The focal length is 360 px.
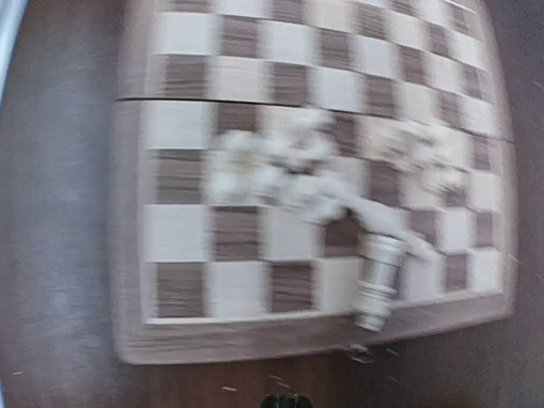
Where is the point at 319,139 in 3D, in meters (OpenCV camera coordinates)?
(0.029, -0.041, 0.225)

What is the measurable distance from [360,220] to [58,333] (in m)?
0.202

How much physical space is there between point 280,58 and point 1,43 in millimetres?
191

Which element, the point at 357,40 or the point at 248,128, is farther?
the point at 357,40

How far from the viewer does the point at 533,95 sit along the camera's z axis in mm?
291

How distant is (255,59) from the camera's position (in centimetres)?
22.0

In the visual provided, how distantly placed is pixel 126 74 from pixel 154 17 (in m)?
0.044

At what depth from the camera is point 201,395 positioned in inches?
7.80

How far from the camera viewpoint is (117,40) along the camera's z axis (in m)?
0.200

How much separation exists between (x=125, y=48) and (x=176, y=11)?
1.66 inches

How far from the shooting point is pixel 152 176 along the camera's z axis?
0.201 m

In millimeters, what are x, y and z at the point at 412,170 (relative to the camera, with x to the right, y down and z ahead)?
(99, -24, 242)

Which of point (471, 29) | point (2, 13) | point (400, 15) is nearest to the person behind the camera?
point (2, 13)

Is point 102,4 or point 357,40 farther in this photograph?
point 357,40

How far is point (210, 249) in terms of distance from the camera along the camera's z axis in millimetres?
206

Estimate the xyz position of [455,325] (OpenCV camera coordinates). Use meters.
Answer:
(0.143, 0.093, 0.246)

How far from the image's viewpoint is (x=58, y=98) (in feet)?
0.620

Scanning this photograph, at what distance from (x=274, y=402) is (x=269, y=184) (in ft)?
0.479

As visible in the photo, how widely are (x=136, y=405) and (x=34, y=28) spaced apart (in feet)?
0.825

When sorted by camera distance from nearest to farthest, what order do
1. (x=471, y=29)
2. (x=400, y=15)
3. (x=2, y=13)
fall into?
1. (x=2, y=13)
2. (x=400, y=15)
3. (x=471, y=29)

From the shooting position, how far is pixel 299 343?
215mm

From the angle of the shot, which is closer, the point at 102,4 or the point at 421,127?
the point at 102,4

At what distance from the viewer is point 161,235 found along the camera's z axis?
200 millimetres
